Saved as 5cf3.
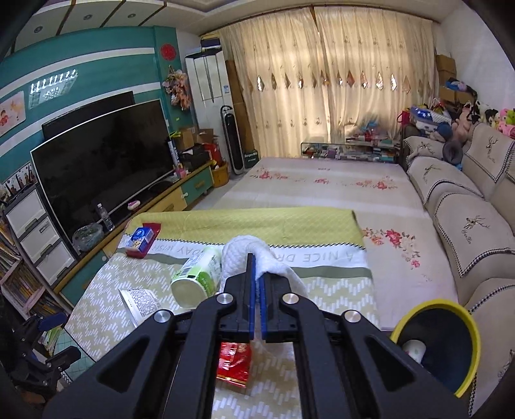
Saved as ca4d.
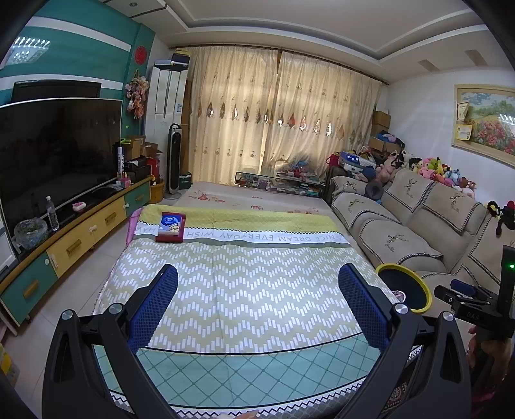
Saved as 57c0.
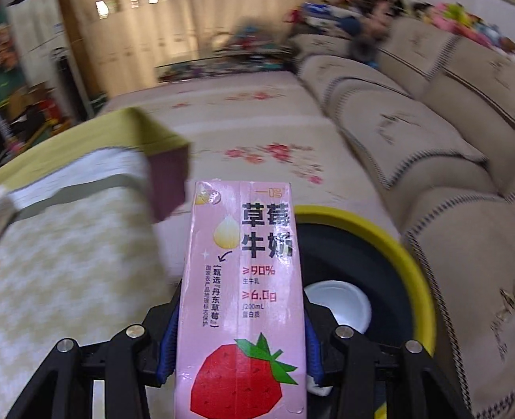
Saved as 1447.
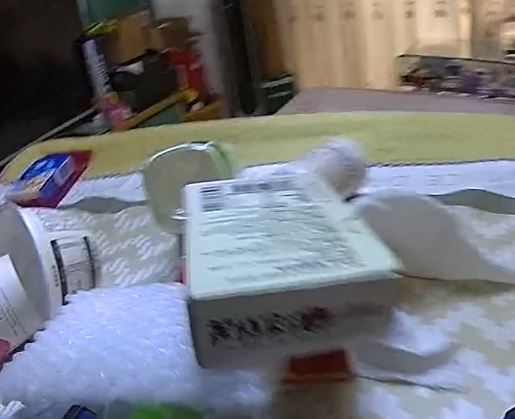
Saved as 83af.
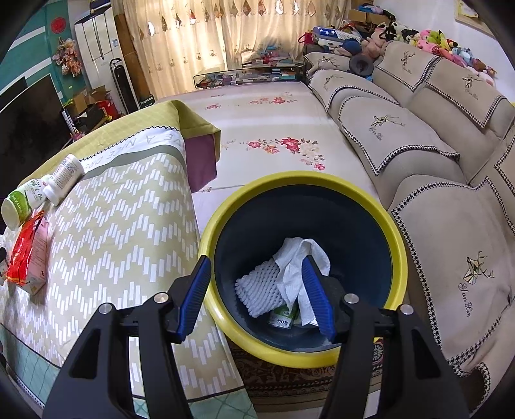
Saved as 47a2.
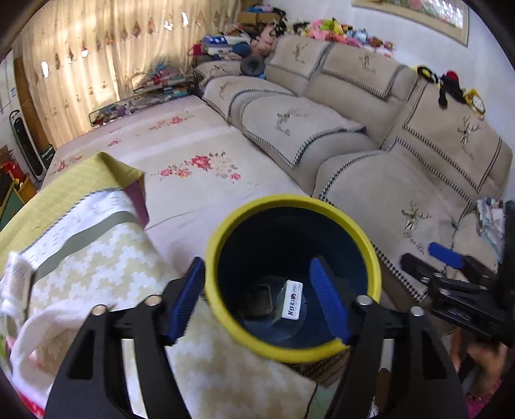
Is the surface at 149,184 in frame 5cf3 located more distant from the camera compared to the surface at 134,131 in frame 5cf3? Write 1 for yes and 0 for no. 1
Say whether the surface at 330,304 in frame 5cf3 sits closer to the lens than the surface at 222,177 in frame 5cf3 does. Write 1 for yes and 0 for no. 1
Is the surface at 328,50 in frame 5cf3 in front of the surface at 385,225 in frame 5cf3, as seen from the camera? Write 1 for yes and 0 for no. 0
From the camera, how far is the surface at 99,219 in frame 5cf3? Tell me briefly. I'd estimate 4 ft.
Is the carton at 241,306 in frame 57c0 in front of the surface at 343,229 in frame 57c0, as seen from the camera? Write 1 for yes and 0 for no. 1
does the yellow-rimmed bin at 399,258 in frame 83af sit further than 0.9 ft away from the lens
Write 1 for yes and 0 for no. 0
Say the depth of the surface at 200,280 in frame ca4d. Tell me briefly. I'd estimate 1 ft.
